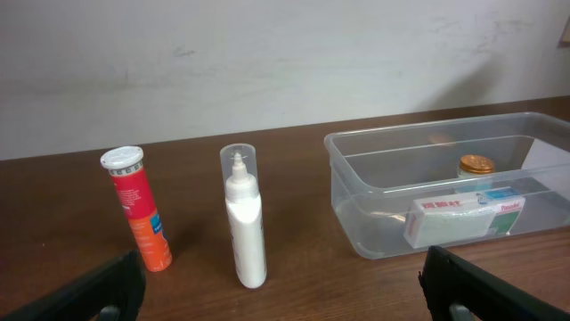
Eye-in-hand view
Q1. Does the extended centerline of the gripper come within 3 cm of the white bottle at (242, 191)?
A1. Nope

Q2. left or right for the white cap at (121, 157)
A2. Left

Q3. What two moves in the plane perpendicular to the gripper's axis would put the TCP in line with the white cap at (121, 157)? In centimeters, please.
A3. Left 14.2 cm, then down 3.5 cm

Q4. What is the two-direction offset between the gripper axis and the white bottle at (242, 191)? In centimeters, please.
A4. Left 3.5 cm, then down 5.5 cm

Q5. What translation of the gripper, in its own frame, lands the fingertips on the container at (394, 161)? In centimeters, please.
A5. Right 15.0 cm, then down 10.3 cm, then forward 28.5 cm

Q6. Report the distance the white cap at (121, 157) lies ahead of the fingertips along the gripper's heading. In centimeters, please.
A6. 15.5 cm

